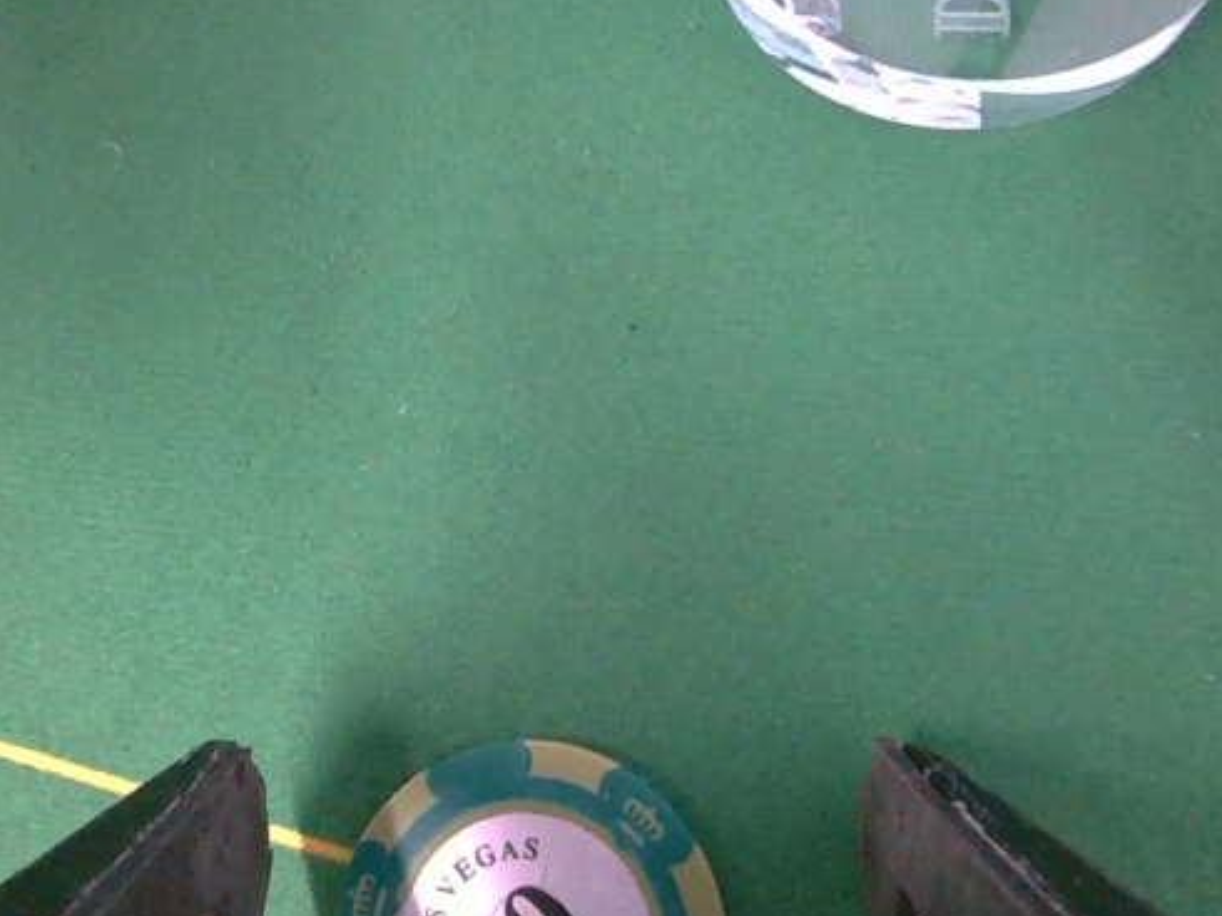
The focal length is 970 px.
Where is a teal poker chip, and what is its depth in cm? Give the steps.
Location: (533, 907)
Endpoints: (344, 894), (718, 894)
Span in pixels = 718 - 344 = 374 px
Physical span ≈ 3.8 cm
Depth = focal length × physical span / span in pixels = 970 × 3.8 / 374 = 9.9 cm
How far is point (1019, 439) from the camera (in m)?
0.10
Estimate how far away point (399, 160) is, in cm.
12.0
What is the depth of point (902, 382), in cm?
10.5
